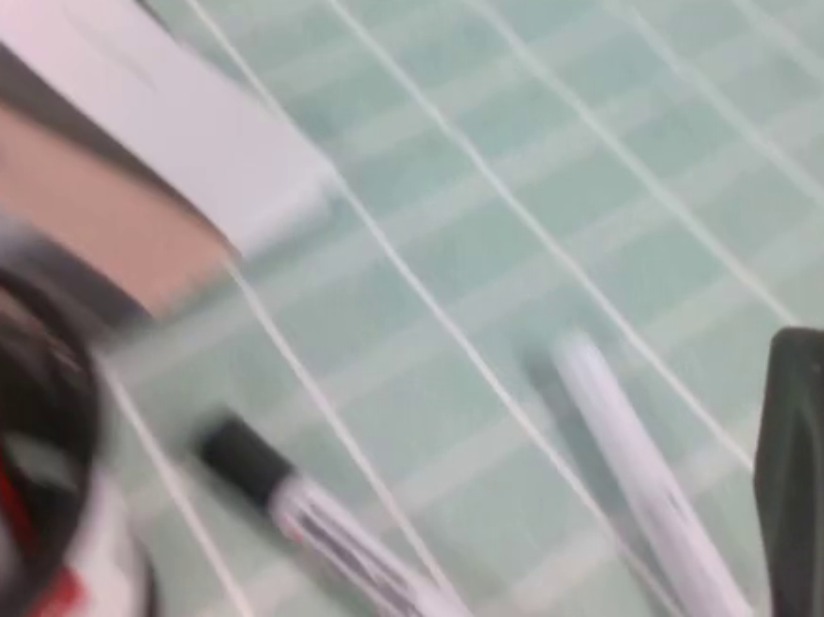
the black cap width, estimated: 0.014 m
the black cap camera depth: 0.318 m
